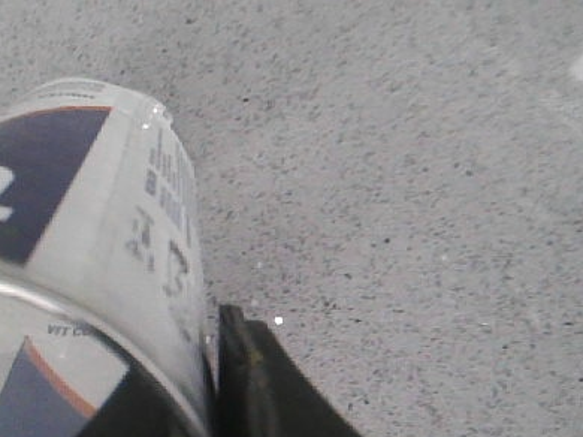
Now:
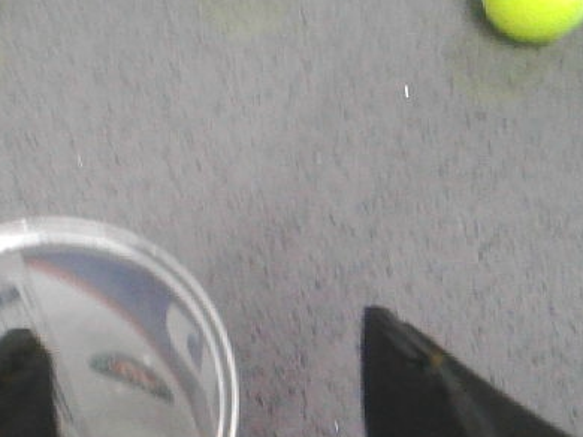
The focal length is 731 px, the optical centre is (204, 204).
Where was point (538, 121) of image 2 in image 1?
out of view
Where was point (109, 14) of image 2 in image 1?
out of view
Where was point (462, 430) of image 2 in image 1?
on the gripper
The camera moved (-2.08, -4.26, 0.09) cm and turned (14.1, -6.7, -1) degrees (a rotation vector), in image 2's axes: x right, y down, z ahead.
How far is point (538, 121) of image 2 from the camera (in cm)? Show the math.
Match in image 1: out of view, so can't triangulate
Depth by eye ≈ 42.9 cm
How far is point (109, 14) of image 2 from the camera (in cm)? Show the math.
Match in image 1: out of view, so can't triangulate
Depth by eye ≈ 46.0 cm
